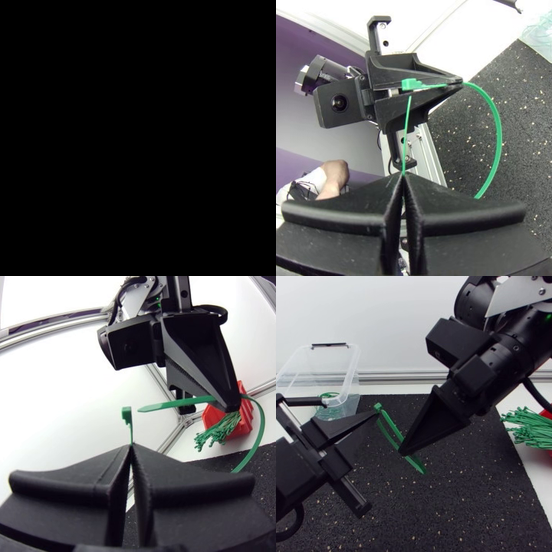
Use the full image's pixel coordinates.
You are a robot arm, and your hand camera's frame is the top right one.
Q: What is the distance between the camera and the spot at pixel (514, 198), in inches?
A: Approximately 10.7 inches.
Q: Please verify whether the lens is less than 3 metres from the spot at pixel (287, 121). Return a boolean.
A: True
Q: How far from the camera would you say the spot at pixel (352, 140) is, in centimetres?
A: Approximately 177.9 centimetres.
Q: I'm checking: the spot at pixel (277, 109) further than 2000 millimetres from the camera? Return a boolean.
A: False
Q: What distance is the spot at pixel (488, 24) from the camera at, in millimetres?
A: Approximately 438 millimetres.
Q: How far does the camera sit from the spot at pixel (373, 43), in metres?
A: Approximately 0.158 metres.
